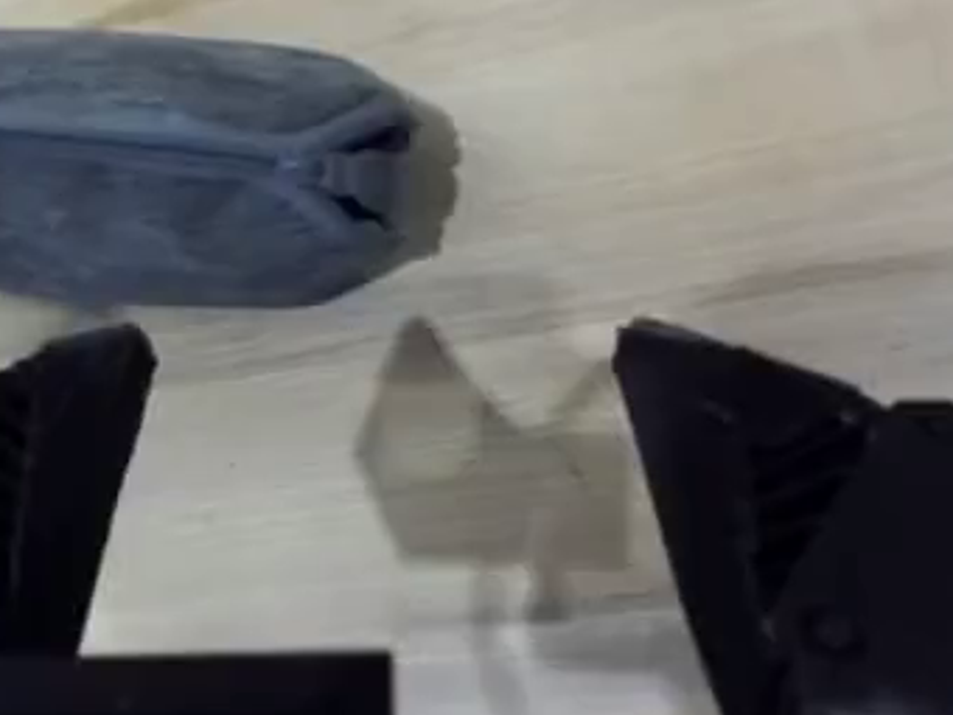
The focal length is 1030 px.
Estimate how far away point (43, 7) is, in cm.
39.2
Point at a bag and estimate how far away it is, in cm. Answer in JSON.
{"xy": [74, 166], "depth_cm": 29.2}
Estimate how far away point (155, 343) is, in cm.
36.4
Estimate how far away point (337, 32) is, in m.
0.356
